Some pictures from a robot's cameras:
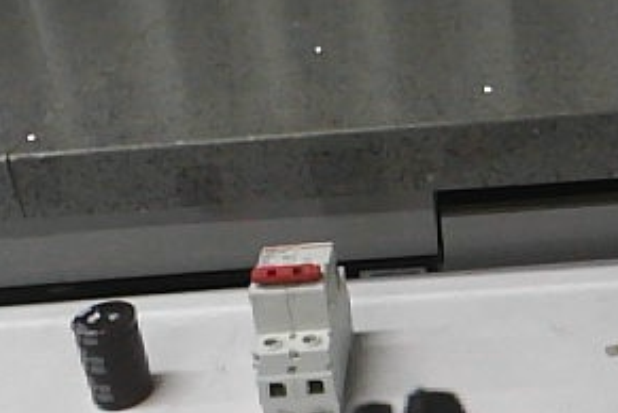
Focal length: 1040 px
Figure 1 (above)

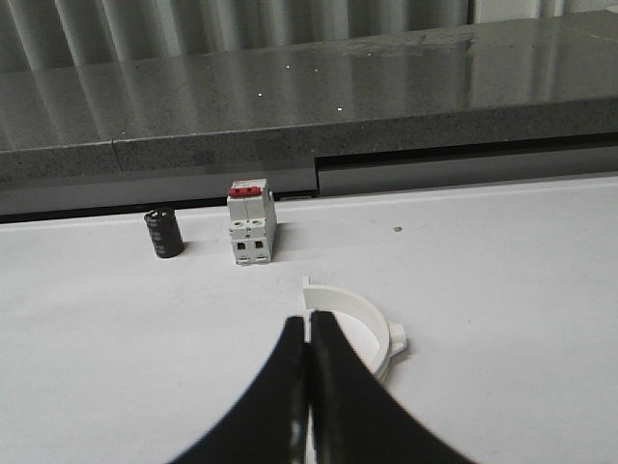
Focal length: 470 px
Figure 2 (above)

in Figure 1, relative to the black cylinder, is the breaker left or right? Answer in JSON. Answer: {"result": "right"}
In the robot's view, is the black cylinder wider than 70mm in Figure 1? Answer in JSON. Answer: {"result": false}
